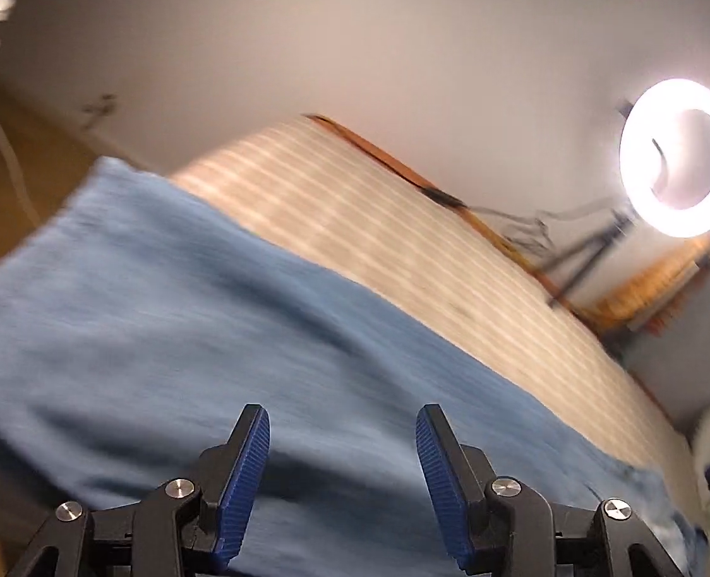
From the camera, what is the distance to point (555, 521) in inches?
2.43

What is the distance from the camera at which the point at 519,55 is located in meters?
0.470

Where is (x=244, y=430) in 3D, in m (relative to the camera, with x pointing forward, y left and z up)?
(0.096, 0.029, -0.037)

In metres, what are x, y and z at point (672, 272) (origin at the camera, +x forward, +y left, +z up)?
(0.524, -0.568, 0.041)

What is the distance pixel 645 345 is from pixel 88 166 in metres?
1.190

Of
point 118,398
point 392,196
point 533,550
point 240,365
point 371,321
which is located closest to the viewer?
point 533,550

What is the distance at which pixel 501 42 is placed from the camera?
466mm

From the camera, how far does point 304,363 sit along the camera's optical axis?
8.14 inches

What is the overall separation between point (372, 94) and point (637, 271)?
1.825 ft

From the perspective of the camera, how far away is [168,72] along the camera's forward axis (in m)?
0.589

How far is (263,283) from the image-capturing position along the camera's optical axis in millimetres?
228

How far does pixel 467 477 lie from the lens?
79 millimetres

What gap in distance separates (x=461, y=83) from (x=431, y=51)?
66 millimetres

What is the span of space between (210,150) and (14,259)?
1.892 ft

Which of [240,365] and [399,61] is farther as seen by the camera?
[399,61]

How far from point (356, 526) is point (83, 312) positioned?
0.167 m

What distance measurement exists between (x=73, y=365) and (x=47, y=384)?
0.016 metres

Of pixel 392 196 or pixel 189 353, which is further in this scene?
pixel 392 196

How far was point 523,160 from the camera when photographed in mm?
557

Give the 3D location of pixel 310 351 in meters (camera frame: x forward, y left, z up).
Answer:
(0.213, 0.025, -0.035)

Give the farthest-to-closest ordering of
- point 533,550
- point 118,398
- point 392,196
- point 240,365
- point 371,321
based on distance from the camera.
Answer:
point 392,196, point 371,321, point 240,365, point 118,398, point 533,550

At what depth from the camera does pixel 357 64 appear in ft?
1.762

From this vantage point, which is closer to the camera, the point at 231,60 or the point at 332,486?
the point at 332,486
